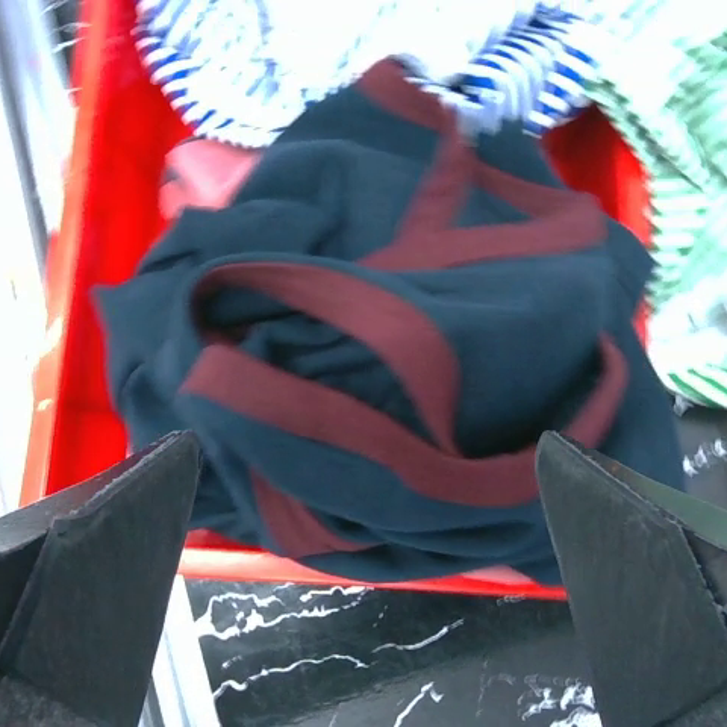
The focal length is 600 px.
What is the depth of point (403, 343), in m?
0.18
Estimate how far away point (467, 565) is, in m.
0.22
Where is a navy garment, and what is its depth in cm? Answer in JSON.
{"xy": [368, 333], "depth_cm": 18.5}
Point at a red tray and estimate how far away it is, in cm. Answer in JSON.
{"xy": [126, 132], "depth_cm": 32.3}
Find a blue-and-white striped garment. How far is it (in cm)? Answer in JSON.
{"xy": [217, 56], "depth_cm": 32.0}
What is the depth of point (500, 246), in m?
0.22
